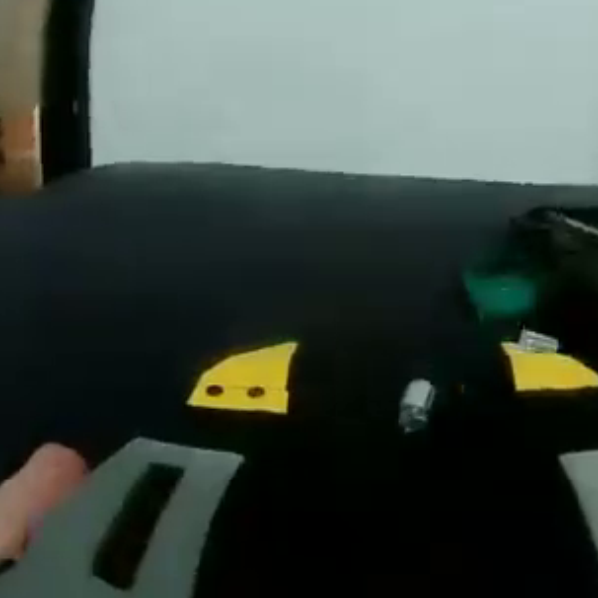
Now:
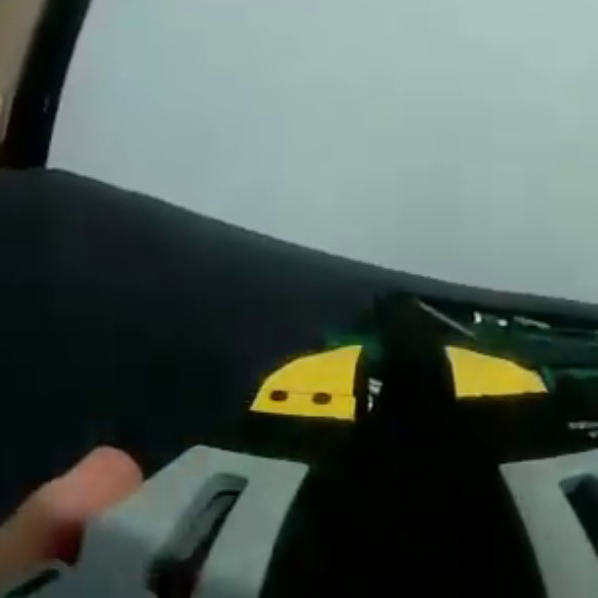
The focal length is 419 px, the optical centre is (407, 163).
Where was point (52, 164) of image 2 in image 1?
[98, 162]
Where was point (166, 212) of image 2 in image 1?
[237, 183]
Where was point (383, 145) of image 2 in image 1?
[460, 51]
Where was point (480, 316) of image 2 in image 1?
out of view
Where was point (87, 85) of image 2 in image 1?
[117, 77]
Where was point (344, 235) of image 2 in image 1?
[438, 160]
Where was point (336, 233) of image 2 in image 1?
[429, 160]
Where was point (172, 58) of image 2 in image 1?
[201, 18]
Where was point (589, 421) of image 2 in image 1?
out of view
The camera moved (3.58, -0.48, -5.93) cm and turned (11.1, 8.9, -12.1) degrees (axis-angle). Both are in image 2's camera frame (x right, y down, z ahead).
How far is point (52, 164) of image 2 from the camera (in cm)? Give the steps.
Same point in image 1: (98, 162)
Lens distortion: too large to triangulate
Depth ~ 44.9 cm
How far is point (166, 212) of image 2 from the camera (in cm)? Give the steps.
Same point in image 1: (237, 183)
Lens distortion: too large to triangulate
Depth ~ 45.1 cm
